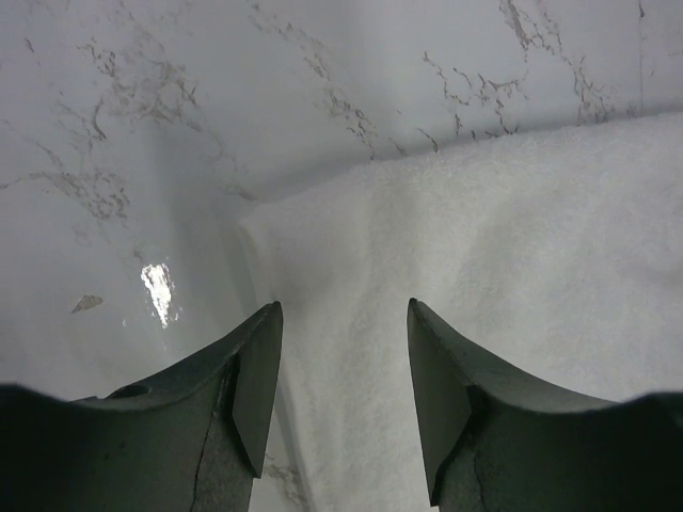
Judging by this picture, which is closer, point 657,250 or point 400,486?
point 400,486

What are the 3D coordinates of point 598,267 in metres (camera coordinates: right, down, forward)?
(0.136, 0.005, 0.226)

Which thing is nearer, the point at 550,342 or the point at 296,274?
the point at 296,274

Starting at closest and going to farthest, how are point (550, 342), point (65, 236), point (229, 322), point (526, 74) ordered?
point (65, 236) → point (229, 322) → point (526, 74) → point (550, 342)

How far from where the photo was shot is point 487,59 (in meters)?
0.198

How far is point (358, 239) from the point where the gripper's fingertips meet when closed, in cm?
4.6

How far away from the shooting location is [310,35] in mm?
172

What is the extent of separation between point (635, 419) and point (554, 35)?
0.226 m

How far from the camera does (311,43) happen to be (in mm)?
173

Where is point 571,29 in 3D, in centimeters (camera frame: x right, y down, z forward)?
(11.3, -11.5, 20.9)

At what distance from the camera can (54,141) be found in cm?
15.2

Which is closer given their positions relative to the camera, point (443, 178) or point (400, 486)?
point (443, 178)

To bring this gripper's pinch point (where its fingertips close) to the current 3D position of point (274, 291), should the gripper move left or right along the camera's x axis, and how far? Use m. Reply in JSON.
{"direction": "left", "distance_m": 0.031}

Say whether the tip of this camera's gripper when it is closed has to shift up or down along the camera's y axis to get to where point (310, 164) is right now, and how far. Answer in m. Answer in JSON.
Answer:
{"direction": "up", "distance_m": 0.059}

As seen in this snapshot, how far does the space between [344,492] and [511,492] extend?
178mm

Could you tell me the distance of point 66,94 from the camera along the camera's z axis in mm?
151

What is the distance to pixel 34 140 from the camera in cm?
15.0

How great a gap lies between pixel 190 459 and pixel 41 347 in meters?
0.137

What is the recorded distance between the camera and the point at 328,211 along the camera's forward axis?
7.27 inches

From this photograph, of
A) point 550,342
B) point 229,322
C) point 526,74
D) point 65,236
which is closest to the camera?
point 65,236

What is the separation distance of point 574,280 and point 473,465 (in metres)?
0.183

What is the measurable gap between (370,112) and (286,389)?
5.25 inches

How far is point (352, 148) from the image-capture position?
186 millimetres

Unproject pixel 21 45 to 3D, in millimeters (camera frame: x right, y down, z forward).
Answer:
(-114, -74, 144)

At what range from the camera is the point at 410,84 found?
189mm

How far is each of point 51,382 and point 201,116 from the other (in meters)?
0.122

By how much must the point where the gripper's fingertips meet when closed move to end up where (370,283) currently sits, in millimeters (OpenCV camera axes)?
(12, -7, 43)
